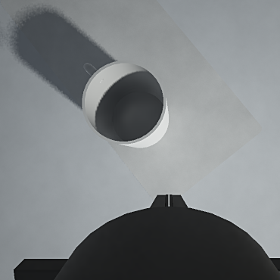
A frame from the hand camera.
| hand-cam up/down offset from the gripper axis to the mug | Up 7 cm |
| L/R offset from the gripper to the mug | Left 7 cm |
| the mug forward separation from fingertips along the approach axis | 20 cm |
